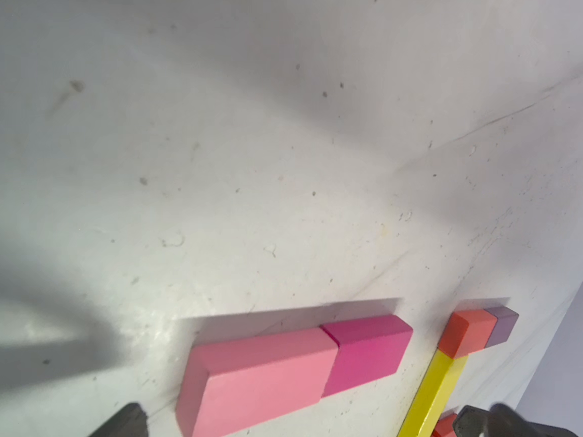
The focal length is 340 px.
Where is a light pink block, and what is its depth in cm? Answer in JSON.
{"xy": [258, 378], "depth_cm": 12.2}
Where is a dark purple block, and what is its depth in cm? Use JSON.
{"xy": [504, 315], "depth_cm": 30.3}
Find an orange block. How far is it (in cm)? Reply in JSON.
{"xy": [470, 326], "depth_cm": 24.8}
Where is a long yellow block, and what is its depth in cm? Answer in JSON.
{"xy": [443, 372], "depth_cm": 25.7}
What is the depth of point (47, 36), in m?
0.068
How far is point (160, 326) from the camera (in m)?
0.107
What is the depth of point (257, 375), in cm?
12.1
